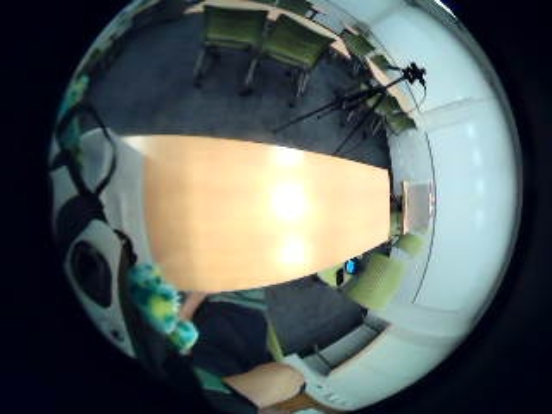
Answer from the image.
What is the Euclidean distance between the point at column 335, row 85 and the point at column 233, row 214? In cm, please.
About 248.8 cm apart.
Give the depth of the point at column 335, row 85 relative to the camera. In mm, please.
The camera is 1567 mm from the point at column 335, row 85.
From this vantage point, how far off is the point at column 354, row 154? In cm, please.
Around 165.9 cm.
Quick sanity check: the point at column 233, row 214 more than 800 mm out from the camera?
no
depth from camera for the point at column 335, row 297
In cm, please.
Its depth is about 154.1 cm.
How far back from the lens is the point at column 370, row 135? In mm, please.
The point at column 370, row 135 sits about 1822 mm away.
